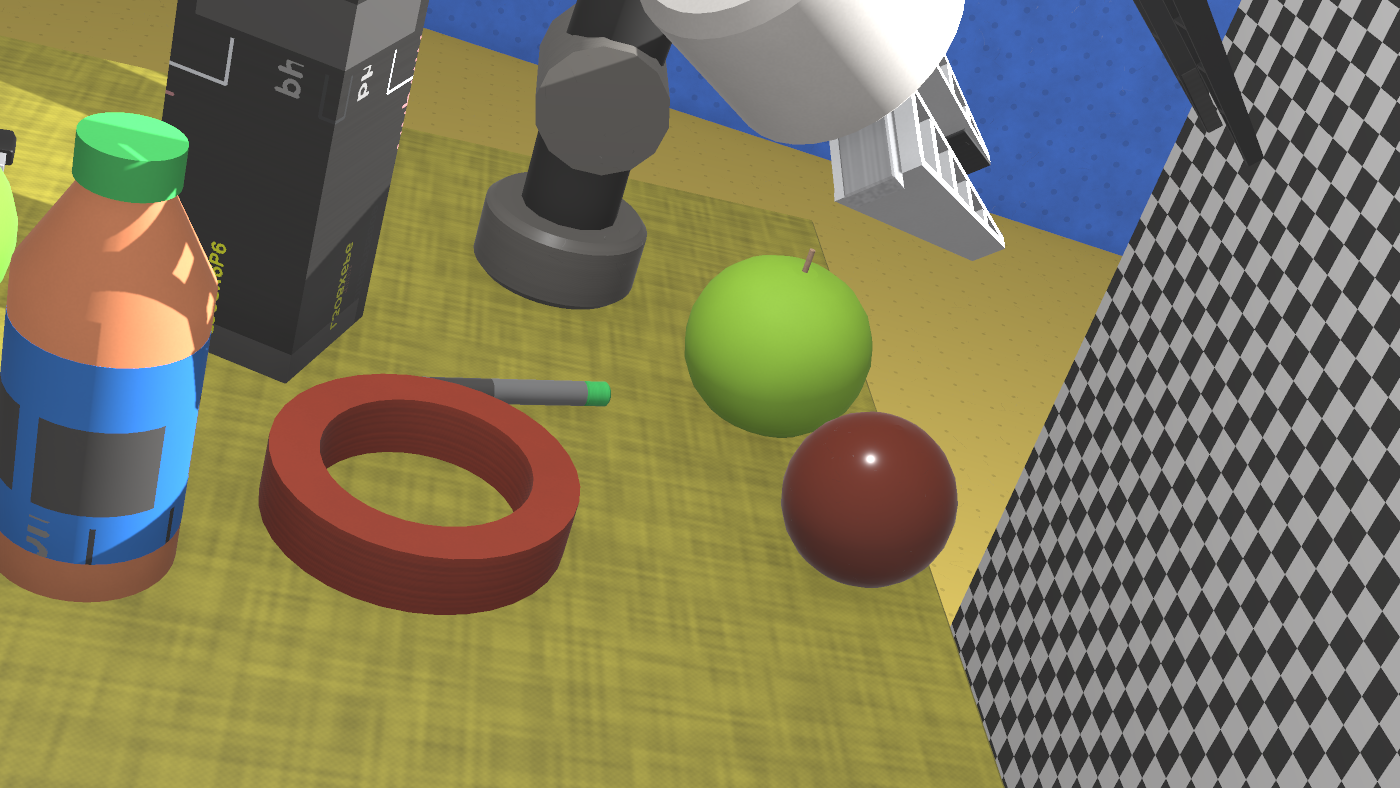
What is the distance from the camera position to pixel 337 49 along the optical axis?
0.57 m

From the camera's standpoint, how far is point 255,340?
0.64 m

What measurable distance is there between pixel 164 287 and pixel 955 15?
232 millimetres

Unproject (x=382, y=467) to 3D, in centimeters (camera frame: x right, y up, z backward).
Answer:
(-11.8, -2.7, -61.4)

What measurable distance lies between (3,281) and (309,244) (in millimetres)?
133

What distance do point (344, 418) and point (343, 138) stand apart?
10.2cm

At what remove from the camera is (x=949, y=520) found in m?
0.61

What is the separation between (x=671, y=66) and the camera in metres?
2.96

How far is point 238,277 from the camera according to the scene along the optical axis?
2.052 ft

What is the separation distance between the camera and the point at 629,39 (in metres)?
0.71

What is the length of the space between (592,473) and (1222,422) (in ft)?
1.17

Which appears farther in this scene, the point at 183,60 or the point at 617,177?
the point at 617,177

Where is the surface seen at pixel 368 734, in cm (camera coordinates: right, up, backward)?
(-10.0, -10.2, -49.7)

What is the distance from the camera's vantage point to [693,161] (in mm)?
2819

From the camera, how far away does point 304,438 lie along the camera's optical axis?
57.3 cm

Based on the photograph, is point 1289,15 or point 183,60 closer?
point 183,60

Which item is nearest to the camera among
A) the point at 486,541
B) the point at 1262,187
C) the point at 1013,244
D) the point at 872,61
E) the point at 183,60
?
the point at 872,61
